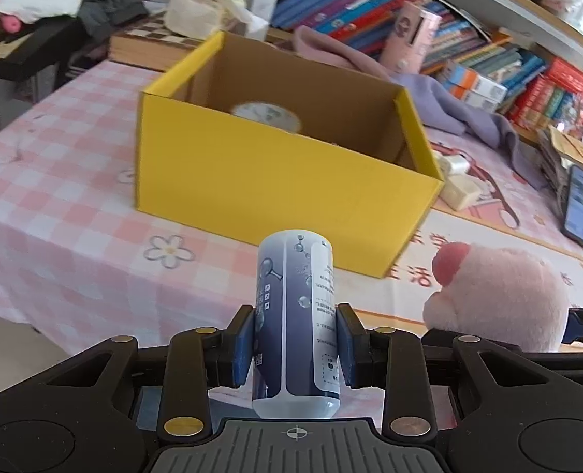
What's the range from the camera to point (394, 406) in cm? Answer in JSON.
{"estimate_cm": 6.7}
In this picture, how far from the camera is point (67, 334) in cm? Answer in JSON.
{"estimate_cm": 36.2}
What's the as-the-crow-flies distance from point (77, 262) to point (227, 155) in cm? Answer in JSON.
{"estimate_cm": 15.5}
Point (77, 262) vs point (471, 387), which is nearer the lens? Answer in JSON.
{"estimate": "point (471, 387)"}
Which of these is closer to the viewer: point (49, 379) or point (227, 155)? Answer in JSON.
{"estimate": "point (49, 379)"}
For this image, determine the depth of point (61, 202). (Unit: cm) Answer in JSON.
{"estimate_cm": 31.1}
